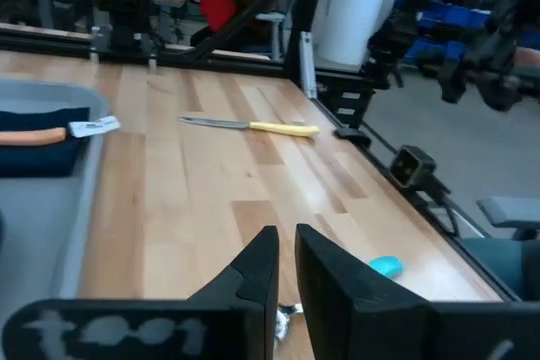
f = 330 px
If this photo were rotated 180 degrees, which side would the small tag at [83, 129] be on, right or left?
right
Is the small tag at [83, 129] closer to the left or right edge of the photo?
left
